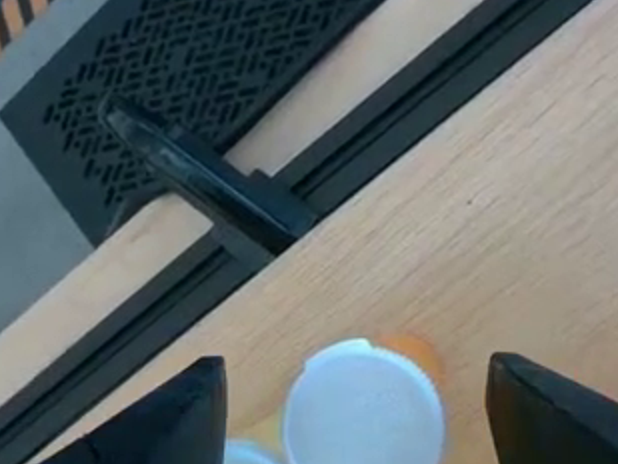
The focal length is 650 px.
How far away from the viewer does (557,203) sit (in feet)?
0.513

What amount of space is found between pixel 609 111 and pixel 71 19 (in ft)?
4.169

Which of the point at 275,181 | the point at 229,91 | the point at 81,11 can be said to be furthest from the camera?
the point at 81,11

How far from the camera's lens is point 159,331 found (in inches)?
8.06

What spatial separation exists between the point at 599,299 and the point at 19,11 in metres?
1.370

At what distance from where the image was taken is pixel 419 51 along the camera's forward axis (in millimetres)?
208

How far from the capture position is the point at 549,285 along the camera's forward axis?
156 mm

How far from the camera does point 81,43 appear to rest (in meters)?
0.558

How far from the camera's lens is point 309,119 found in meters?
0.213

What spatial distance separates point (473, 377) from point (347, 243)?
1.80 inches

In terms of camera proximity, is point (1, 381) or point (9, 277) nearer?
point (1, 381)

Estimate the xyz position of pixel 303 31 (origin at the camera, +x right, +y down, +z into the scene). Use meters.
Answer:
(-0.005, -0.156, 0.515)

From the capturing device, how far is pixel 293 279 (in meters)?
0.169

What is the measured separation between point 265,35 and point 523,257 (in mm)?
408

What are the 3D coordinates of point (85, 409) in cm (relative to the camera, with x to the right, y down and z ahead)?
(-7.4, 5.8, 20.8)

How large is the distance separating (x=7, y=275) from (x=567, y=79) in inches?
50.79

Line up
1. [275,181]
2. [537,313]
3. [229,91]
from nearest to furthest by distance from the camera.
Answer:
[537,313], [275,181], [229,91]

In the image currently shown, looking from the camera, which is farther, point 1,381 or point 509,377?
point 1,381

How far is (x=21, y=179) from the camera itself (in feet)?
4.144

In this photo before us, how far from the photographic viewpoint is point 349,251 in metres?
0.167

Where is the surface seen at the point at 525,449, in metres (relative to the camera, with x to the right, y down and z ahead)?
(0.031, 0.031, 0.090)

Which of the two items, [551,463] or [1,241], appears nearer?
[551,463]
